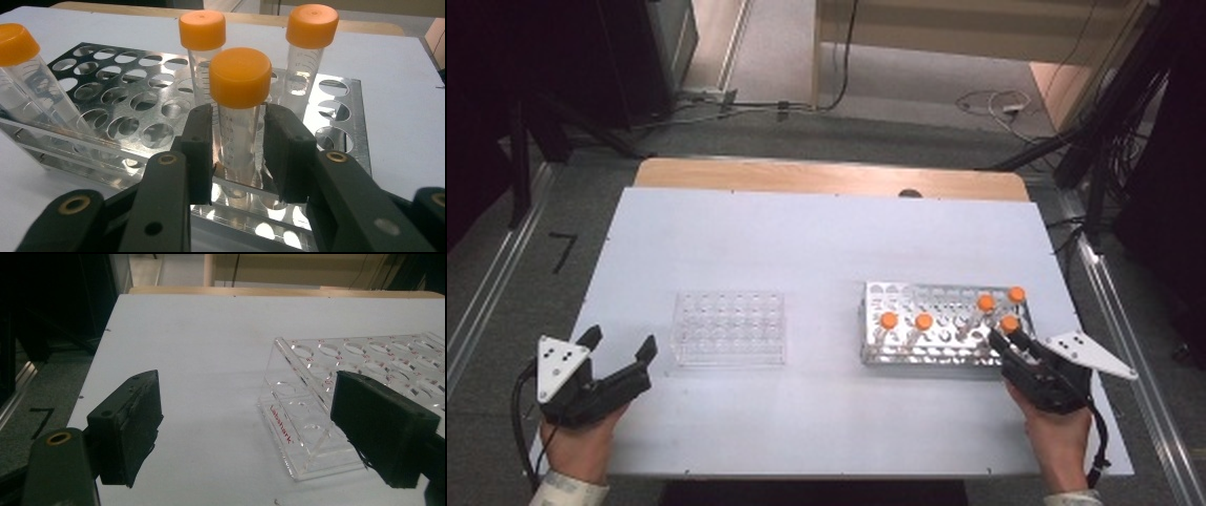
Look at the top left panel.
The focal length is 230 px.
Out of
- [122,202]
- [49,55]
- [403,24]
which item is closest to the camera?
[122,202]

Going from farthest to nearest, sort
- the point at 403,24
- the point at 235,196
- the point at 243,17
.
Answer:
1. the point at 403,24
2. the point at 243,17
3. the point at 235,196

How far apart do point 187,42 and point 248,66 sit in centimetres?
4.0

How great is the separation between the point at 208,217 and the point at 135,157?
63mm

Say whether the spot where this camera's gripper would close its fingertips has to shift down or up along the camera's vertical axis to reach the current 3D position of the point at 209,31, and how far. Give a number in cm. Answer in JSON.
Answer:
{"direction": "up", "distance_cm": 4.8}

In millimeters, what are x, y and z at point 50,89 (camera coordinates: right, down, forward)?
(-95, -20, 125)

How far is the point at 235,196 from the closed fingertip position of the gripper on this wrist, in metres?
0.033

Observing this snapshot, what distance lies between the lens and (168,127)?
0.430ft

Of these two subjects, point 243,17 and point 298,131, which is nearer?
point 298,131

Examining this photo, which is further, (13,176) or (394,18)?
(394,18)

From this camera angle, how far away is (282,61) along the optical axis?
0.308 meters

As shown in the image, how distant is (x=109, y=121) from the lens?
13.7cm

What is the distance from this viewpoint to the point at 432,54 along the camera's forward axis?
4.954 feet

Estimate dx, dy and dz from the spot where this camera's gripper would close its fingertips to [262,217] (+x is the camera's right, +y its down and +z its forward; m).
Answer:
(0.014, 0.041, 0.013)

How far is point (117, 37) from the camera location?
15.31 inches

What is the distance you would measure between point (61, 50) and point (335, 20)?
41.7cm

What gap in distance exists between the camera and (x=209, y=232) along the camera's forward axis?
0.527ft

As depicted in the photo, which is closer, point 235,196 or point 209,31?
point 209,31

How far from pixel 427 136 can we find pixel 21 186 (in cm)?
36.7

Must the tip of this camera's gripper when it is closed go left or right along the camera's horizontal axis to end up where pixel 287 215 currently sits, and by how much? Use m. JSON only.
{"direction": "right", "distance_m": 0.023}

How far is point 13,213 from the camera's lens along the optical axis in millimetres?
179

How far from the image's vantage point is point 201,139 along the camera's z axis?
7.9cm

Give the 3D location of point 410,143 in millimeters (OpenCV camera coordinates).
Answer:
(172, 15, 205)

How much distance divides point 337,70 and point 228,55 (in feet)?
0.869

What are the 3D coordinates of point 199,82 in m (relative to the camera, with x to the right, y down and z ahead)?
(-0.010, -0.021, 0.107)

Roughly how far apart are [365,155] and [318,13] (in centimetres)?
6.9

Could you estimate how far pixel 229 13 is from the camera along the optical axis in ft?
1.575
